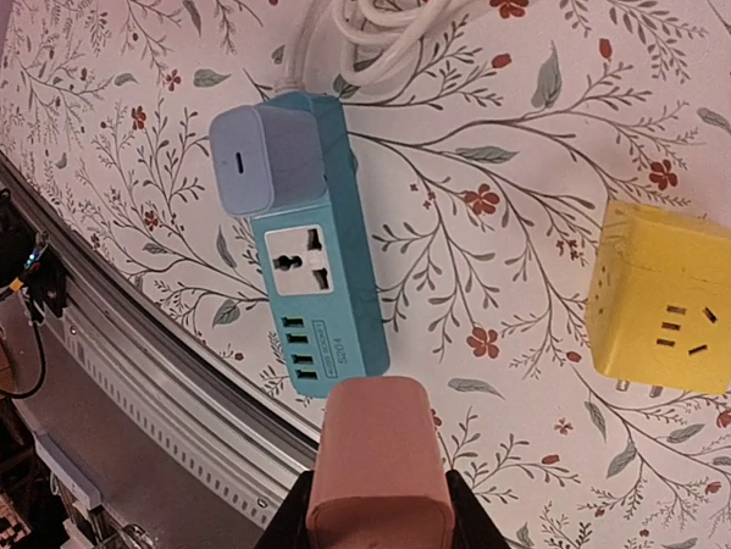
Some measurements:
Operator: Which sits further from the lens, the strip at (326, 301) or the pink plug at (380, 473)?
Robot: The strip
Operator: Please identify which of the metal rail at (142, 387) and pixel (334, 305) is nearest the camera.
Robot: Pixel (334, 305)
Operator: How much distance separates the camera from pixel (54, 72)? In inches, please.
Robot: Roughly 11.6 inches
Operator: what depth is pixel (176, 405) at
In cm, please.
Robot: Roughly 33.7 centimetres
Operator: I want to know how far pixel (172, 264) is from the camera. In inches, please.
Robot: Roughly 11.2 inches
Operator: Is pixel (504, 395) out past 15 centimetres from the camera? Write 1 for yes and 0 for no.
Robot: 1
